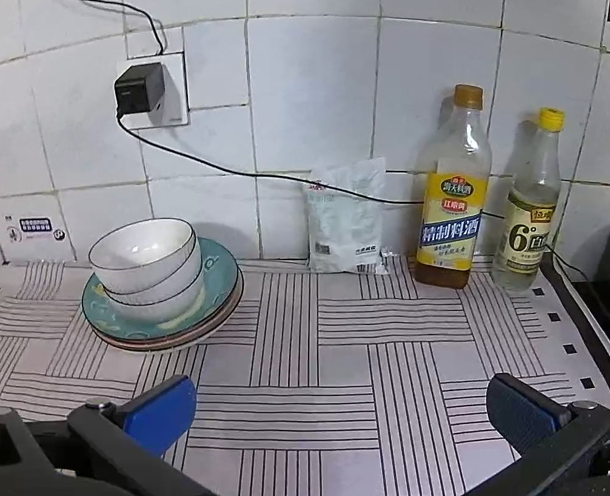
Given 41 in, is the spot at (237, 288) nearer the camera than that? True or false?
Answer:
True
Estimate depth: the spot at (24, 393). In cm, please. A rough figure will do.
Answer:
Somewhere near 44 cm.
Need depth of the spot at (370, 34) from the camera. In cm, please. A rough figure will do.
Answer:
Roughly 48 cm.
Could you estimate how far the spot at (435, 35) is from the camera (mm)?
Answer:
That's 477 mm.
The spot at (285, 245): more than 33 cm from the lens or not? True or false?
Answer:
True
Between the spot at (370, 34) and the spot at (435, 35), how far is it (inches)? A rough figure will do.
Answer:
That's roughly 3 in.
